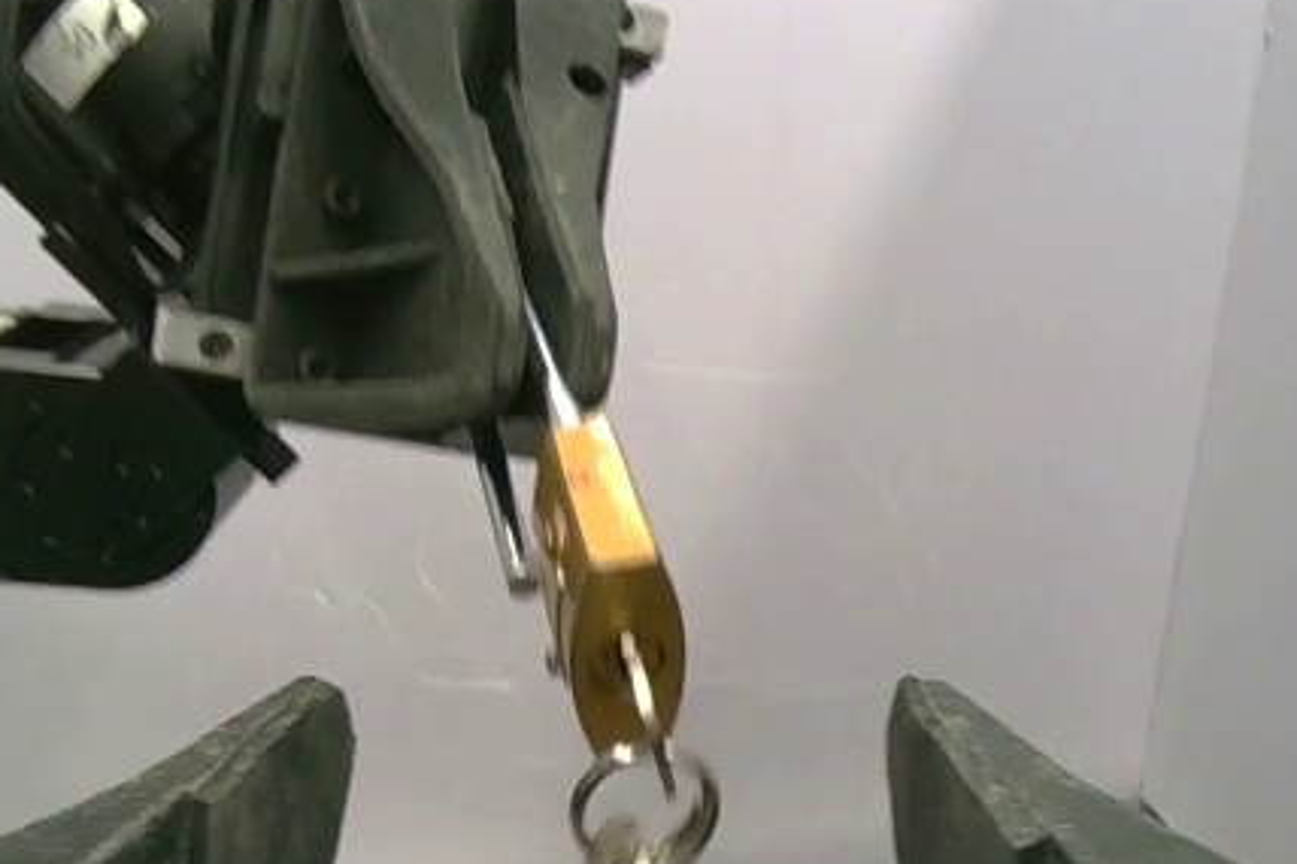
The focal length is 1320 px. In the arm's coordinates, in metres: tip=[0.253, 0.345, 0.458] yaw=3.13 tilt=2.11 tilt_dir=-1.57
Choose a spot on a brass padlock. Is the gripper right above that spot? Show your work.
Brass padlock: at (610, 598)
Going straight down, the gripper lands at: (611, 705)
Offset right in the image ≈ -0.001 m
Offset up in the image ≈ -0.005 m, ignoring height (the point only appears above the landing spot because of the viewpoint)
Image right, in the arm's axes = (cos(yaw), sin(yaw)) = (cos(3.13), sin(3.13)) = (-1.000, 0.012)
Image up, in the arm's axes = (-sin(yaw), cos(yaw)) = (-0.012, -1.000)
Move = offset right × image right + offset up × image up = -0.001 × (-1.000, 0.012) + (-0.005) × (-0.012, -1.000) = (0.001, 0.005) m
New position = tip + move = (0.253, 0.345) + (0.001, 0.005) = (0.254, 0.350) m
Distance to move = √(0.001² + 0.005²) = 0.005 m
Lined up (within 0.02 m)? 0.005 < 0.02, so yes
